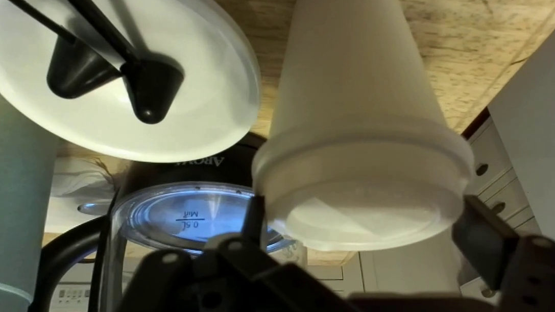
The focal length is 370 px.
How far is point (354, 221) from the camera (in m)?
0.138
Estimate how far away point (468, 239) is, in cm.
14.7
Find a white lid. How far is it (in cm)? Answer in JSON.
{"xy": [367, 177], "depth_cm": 12.1}
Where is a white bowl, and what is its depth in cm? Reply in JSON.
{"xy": [208, 96], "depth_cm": 24.7}
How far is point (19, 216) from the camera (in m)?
0.221
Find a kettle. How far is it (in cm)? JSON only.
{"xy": [192, 218], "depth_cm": 29.7}
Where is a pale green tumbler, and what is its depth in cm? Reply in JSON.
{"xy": [4, 198], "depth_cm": 21.5}
